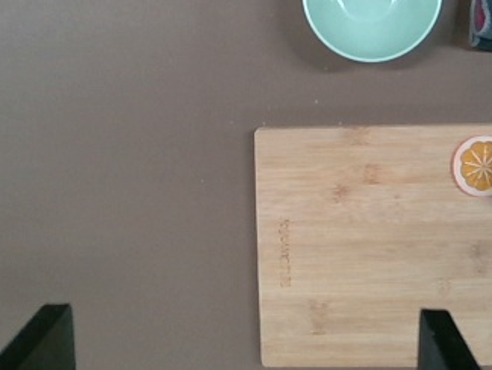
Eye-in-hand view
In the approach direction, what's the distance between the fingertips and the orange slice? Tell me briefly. About 380 millimetres, forward only.
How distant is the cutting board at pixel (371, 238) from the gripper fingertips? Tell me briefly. Looks like 414 millimetres.
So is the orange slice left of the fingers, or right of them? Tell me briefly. Pretty sure it's right.
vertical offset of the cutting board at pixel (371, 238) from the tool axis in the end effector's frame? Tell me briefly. It's 110 millimetres down in the gripper's frame.
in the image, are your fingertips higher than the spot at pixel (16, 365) Yes.
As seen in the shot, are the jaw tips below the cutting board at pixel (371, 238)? Yes.
